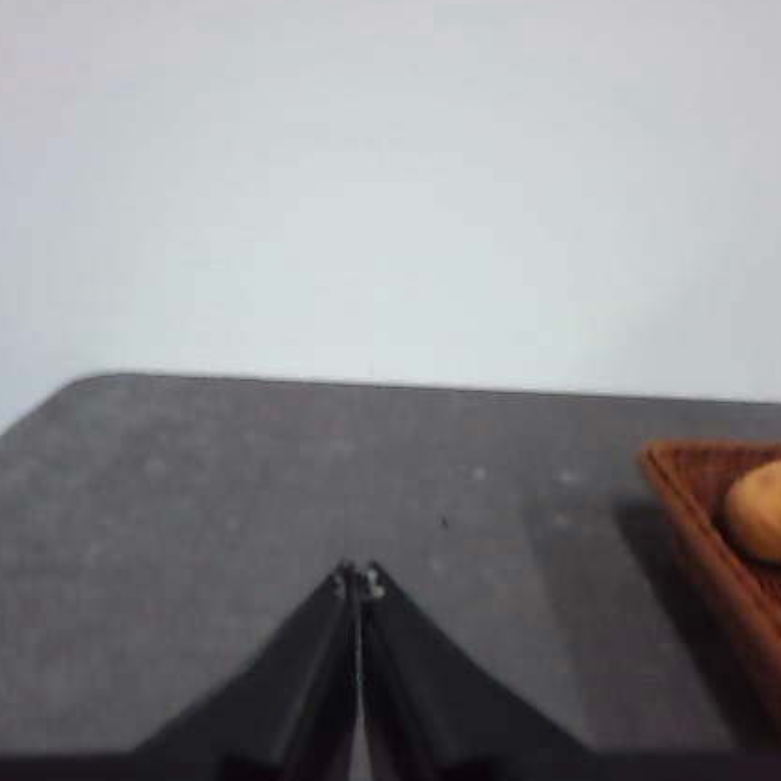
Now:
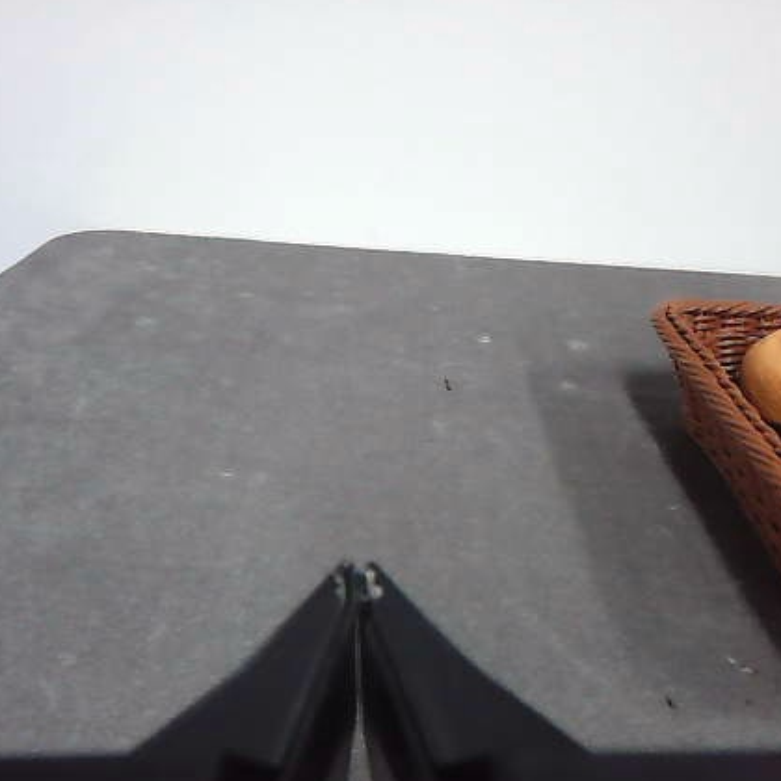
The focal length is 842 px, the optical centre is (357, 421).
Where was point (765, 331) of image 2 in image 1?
[744, 469]
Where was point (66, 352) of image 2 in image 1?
[79, 499]
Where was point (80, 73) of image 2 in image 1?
[97, 232]
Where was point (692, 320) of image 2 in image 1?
[674, 461]
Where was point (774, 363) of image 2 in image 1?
[754, 502]
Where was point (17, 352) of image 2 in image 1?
[33, 500]
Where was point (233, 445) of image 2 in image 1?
[239, 591]
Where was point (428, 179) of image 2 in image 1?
[422, 319]
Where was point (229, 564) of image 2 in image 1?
hidden
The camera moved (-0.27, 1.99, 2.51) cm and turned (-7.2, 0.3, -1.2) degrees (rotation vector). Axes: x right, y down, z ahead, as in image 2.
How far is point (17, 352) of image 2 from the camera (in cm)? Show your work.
In image 1: (33, 500)
Lens distortion: small
Without the rotation = (33, 500) rotated by (7.2, -0.3, 1.2) degrees = (29, 387)
Shift in y = 387 − 352 = 35 px
Pixels from centre = 387 − 421 = -34 px
Depth = (focal length × move down − pixels from centre × move ahead) ÷ shift = (842 × 1.99 − (-34) × 2.51) ÷ 35 = (1675.58 − (-85.34)) ÷ 35 = 1760.92 ÷ 35 = 50.3 cm
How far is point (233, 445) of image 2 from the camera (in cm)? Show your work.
In image 1: (239, 591)
Lens distortion: small
Without the rotation = (239, 591) rotated by (7.2, -0.3, 1.2) degrees = (234, 481)
Shift in y = 481 − 445 = 36 px
Pixels from centre = 481 − 421 = 60 px
Depth = (focal length × move down − pixels from centre × move ahead) ÷ shift = (842 × 1.99 − 60 × 2.51) ÷ 36 = (1675.58 − 150.6) ÷ 36 = 1524.98 ÷ 36 = 42.4 cm
